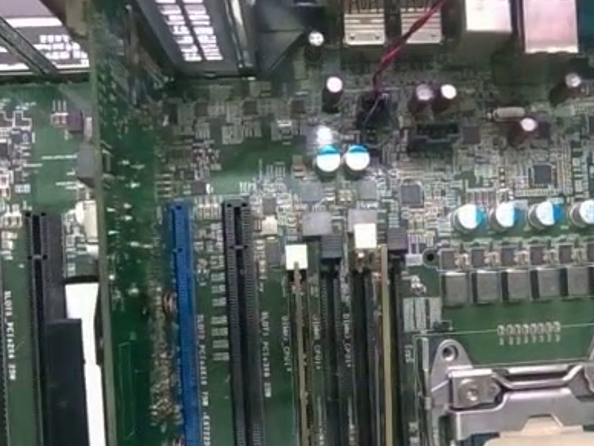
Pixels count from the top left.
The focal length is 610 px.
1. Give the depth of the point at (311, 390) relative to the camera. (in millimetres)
195 mm
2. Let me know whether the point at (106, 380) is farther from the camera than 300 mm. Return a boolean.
False
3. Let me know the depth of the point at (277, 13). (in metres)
0.198 m
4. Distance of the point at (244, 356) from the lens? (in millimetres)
196 mm
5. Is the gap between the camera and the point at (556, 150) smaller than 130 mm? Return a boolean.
False
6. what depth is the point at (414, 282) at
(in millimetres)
200 mm
